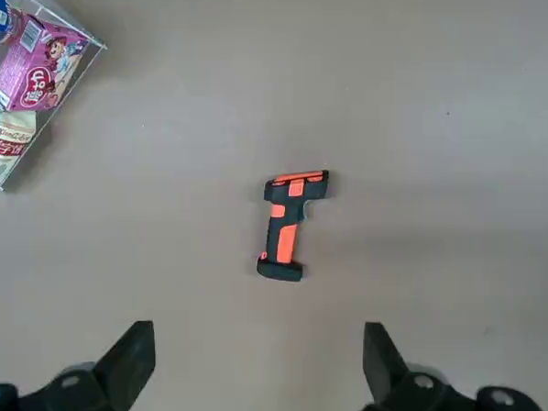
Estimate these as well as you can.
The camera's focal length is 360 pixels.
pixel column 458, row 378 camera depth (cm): 64.8
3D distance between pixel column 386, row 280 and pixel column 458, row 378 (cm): 24.0
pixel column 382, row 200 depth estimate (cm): 60.7
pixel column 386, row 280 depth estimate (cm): 62.7
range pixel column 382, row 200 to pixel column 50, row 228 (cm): 58.9
